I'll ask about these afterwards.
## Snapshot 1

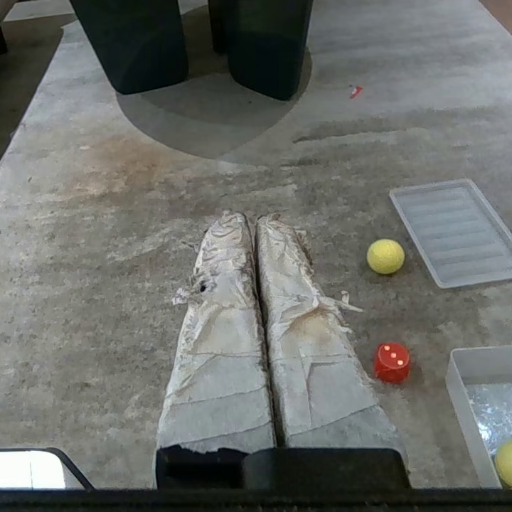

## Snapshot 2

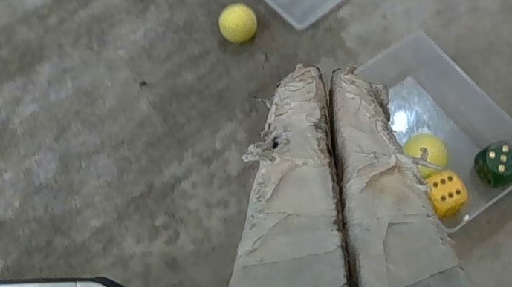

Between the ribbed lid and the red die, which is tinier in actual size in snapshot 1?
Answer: The red die
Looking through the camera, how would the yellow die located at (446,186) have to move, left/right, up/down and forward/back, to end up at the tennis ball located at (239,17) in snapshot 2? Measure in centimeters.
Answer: 29.5 cm left, 26.1 cm up and 17.1 cm forward
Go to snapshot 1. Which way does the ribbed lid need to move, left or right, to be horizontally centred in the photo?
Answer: Left
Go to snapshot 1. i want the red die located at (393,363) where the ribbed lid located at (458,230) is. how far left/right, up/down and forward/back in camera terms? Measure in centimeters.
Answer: 21.9 cm right, 21.5 cm up and 21.4 cm forward
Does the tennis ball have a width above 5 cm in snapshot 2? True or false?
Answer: True
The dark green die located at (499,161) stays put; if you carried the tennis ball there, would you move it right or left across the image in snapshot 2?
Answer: Right
